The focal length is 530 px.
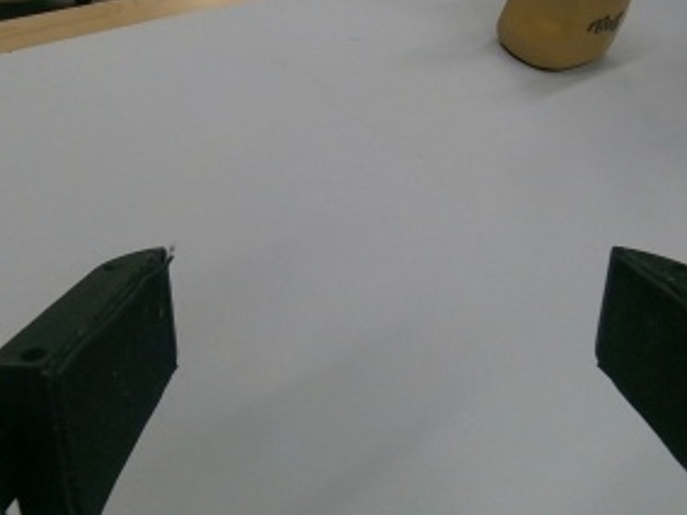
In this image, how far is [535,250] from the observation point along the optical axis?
0.824 ft

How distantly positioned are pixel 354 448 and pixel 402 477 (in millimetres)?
19

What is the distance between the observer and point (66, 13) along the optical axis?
1.353 feet

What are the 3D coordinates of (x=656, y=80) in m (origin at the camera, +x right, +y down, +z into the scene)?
(0.218, -0.123, 0.365)

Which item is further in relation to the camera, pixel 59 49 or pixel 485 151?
pixel 59 49

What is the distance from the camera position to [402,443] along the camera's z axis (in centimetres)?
18.6

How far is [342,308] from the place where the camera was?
0.222m

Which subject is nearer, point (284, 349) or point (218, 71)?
point (284, 349)

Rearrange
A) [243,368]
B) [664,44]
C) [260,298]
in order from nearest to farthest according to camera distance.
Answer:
[243,368], [260,298], [664,44]

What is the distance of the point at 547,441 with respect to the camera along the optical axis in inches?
7.50

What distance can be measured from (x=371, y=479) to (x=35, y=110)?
10.79 inches

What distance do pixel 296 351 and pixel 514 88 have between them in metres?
0.242

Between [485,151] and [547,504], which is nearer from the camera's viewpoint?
[547,504]

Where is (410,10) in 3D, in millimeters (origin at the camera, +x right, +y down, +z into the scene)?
(53, -196, 410)

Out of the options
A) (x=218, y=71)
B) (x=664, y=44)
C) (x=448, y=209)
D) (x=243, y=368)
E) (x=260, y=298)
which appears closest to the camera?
(x=243, y=368)

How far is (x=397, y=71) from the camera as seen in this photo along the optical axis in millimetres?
349

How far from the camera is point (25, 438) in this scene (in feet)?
0.203

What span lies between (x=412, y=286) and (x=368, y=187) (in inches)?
2.58

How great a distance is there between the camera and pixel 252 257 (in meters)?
0.236

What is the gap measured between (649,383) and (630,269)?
0.019m

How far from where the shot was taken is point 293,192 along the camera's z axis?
266mm

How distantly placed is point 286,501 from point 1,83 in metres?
0.300

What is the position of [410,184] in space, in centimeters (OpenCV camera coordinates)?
(3.5, -3.8, 27.6)
